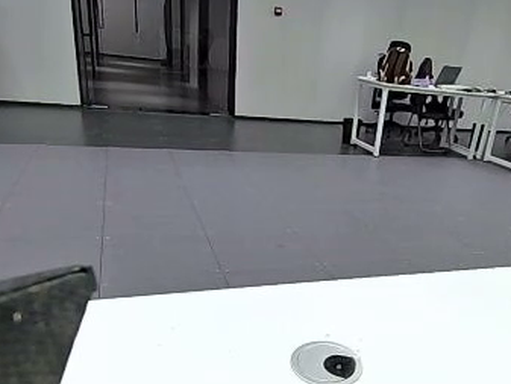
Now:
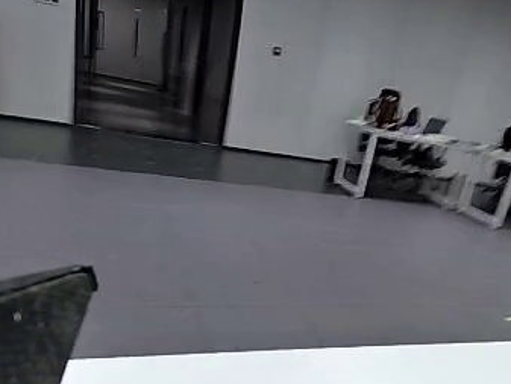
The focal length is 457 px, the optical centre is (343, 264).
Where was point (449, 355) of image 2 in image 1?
[464, 283]
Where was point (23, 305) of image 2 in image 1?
on the gripper
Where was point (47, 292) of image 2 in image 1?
on the gripper
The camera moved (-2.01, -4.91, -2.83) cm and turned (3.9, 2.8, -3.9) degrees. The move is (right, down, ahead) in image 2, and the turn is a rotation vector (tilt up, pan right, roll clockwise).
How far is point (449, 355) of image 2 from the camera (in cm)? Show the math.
Same point in image 1: (464, 283)
Lens distortion: small
With the camera's turn undone = (464, 283) rotated by (-3.9, -2.8, 3.9) degrees = (438, 321)
Parallax in y = 321 - 355 = -34 px
Pixels from centre = 321 - 264 = 57 px
Depth = (focal length * move down - pixels from centre * move ahead) / parallax = (457 * (-4.91) - 57 * (-2.83)) / (-34) = (-2243.87 - (-161.31)) / (-34) = -2082.56 / (-34) = 61.3 cm
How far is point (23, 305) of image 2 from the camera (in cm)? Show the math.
Same point in image 1: it moves with the camera, so can't triangulate
Estimated depth: about 7.5 cm
